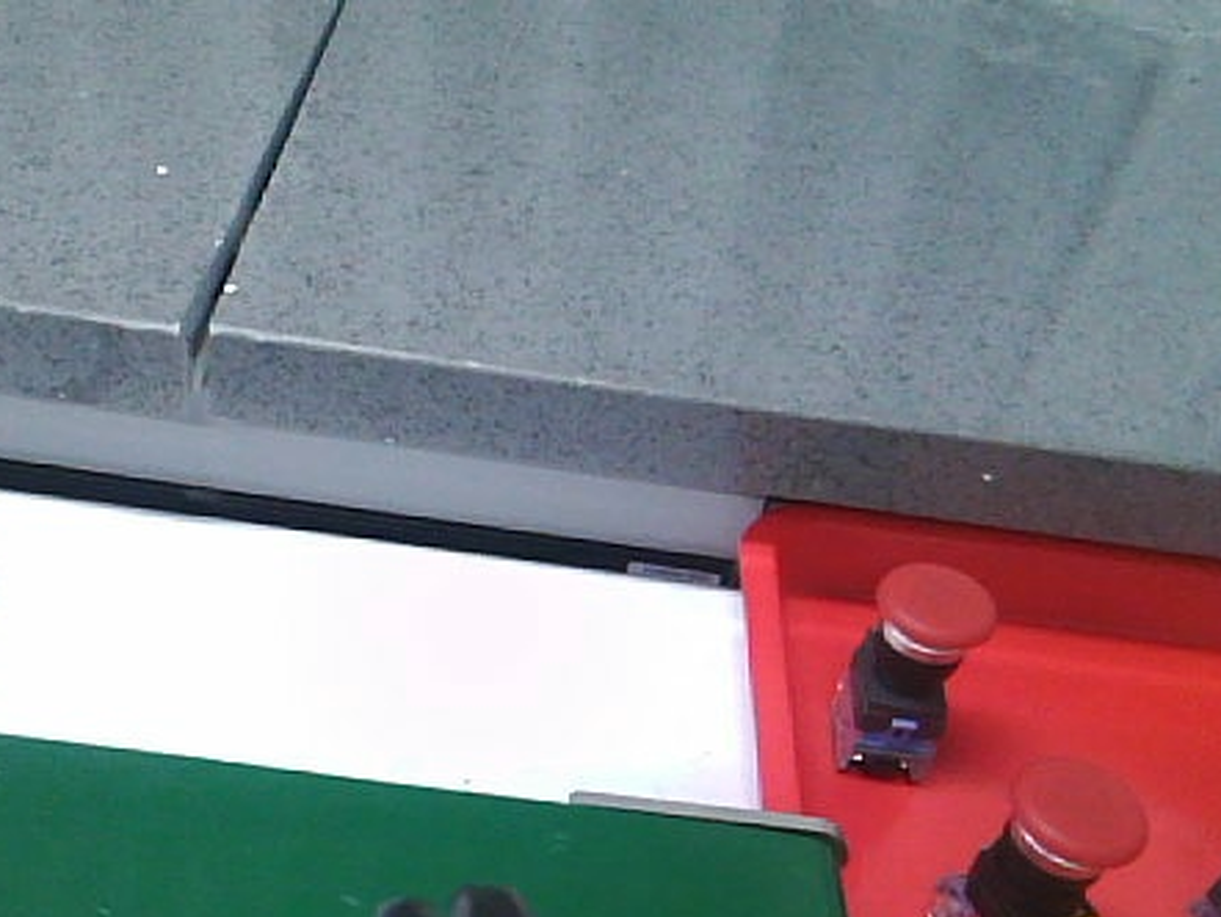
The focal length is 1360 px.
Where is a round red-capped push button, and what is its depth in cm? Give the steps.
Location: (1078, 821)
Endpoints: (1012, 818), (1145, 818)
Apparent size = 1145 - 1012 = 133 px
Actual size ≈ 3.6 cm
Distance = focal length · actual size / apparent size = 1360 · 3.6 / 133 = 36.8 cm
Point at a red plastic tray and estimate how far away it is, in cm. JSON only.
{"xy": [1172, 669], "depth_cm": 53.9}
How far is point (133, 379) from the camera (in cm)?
50.1
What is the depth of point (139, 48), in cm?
63.9
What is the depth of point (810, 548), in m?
0.529
